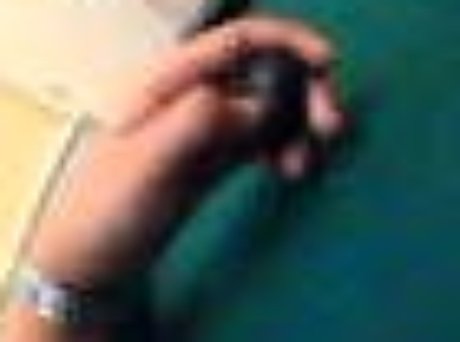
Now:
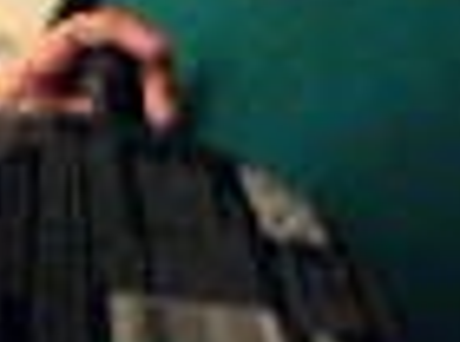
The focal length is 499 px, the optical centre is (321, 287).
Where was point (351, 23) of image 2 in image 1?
out of view
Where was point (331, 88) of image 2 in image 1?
out of view
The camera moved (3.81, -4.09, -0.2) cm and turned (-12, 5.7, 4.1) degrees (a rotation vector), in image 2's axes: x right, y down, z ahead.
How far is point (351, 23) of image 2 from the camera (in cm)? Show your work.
In image 1: out of view, so can't triangulate
Estimated depth ≈ 15.9 cm
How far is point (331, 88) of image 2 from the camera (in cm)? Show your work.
In image 1: out of view, so can't triangulate
Estimated depth ≈ 15.7 cm
